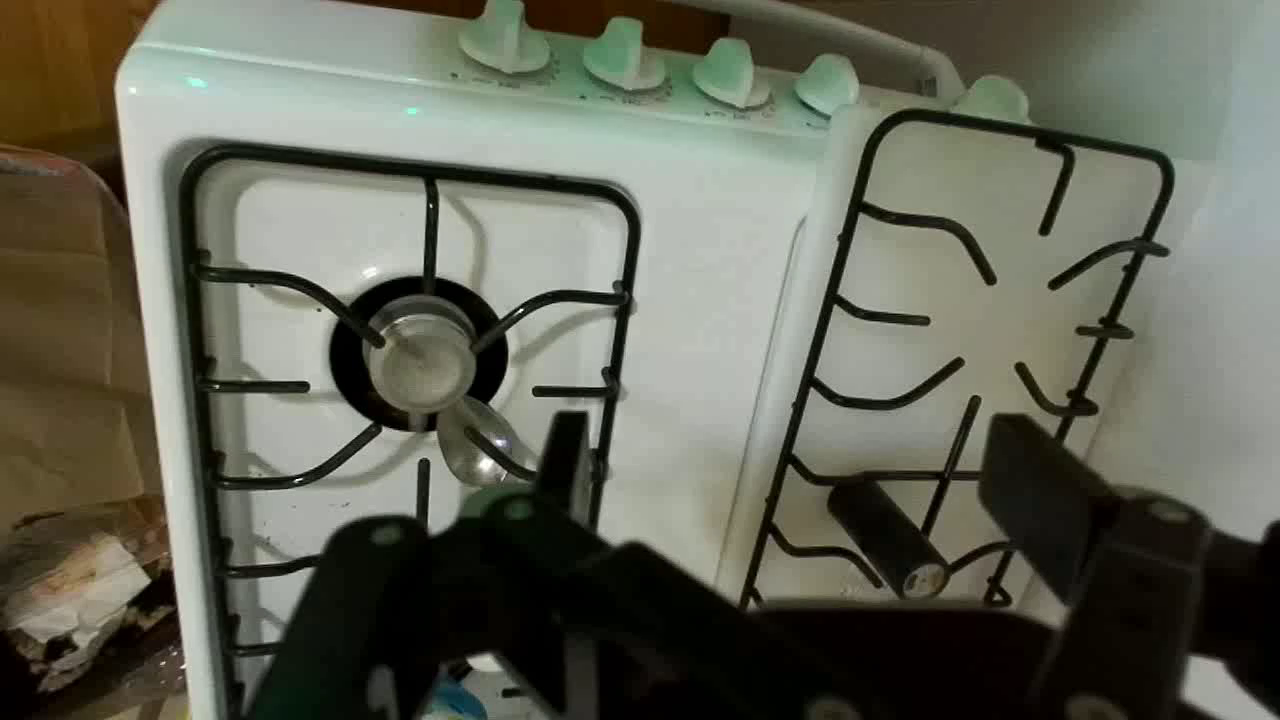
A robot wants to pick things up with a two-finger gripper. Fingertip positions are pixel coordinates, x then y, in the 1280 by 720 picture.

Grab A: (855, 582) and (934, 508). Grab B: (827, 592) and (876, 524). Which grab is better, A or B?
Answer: A

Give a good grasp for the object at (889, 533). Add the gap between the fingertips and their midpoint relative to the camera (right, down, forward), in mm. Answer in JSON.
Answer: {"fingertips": [[861, 573], [926, 516]], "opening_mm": 58, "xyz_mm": [166, 122, 489]}

